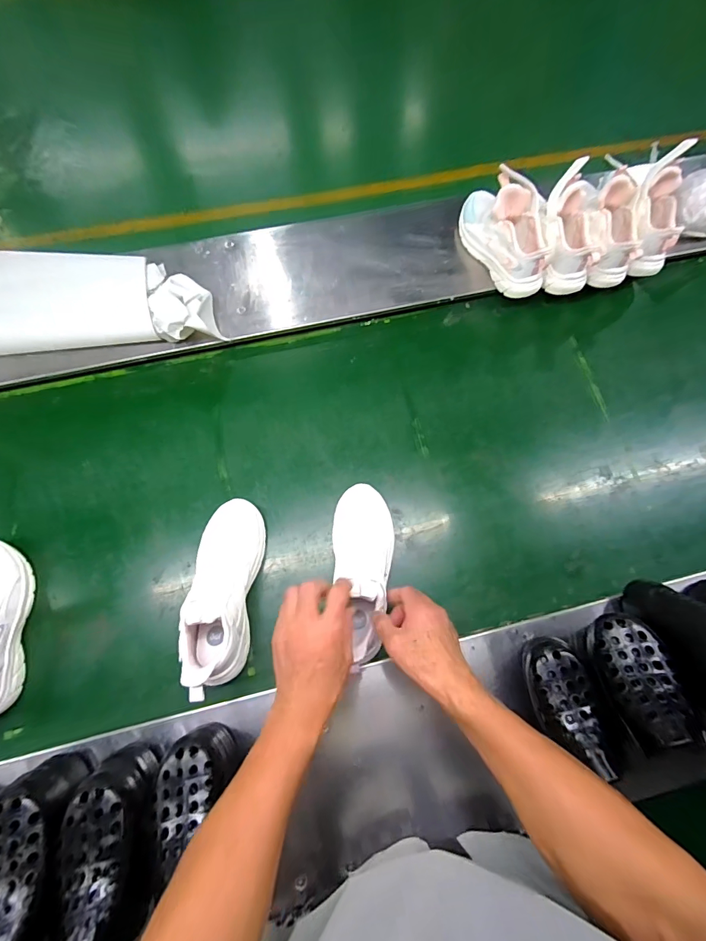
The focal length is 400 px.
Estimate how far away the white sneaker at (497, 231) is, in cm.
73.0
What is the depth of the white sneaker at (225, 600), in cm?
55.7
